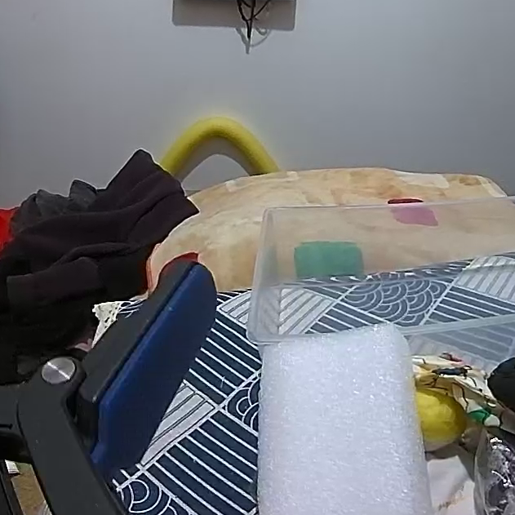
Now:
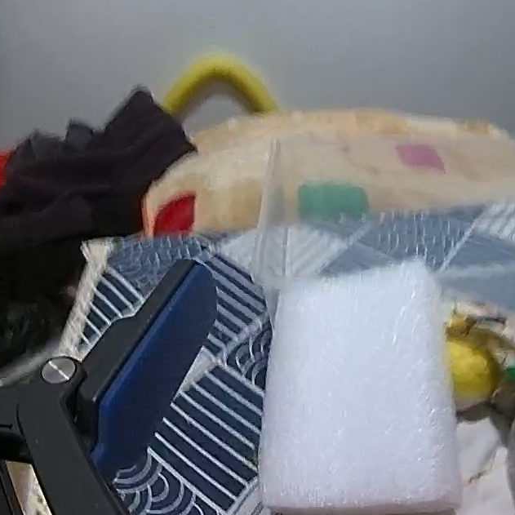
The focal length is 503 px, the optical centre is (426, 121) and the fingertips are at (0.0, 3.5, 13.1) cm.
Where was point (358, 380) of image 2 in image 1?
[338, 424]
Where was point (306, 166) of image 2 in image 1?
[304, 226]
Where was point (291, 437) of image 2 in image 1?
[281, 472]
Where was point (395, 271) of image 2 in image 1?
[370, 331]
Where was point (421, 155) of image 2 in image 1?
[415, 212]
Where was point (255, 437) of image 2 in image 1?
[253, 474]
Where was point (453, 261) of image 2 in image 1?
[432, 316]
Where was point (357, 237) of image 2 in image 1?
[344, 296]
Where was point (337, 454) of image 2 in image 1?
[321, 487]
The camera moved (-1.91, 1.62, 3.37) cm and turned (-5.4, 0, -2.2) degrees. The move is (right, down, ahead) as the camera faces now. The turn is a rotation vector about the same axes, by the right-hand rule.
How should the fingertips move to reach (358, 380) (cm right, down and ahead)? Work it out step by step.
Match in image 1: (338, 424)
Lens distortion: too large to triangulate
Estimated depth ≈ 18.3 cm
Right of the camera ≈ -2.7 cm
Down from the camera ≈ 10.5 cm
From the fingertips = (right, down, depth) - fingertips = (-2.7, 10.5, 18.3) - (0.0, 3.5, 13.1) = (-2.7, 7.0, 5.2) cm
Is that point where the fingertips would close? no
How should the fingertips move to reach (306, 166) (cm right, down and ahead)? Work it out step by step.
Match in image 1: (304, 226)
Lens distortion: too large to triangulate
Estimated depth ≈ 37.8 cm
Right of the camera ≈ -9.2 cm
Down from the camera ≈ 3.4 cm
From the fingertips = (right, down, depth) - fingertips = (-9.2, 3.4, 37.8) - (0.0, 3.5, 13.1) = (-9.2, -0.1, 24.7) cm
Is that point where the fingertips would close? no
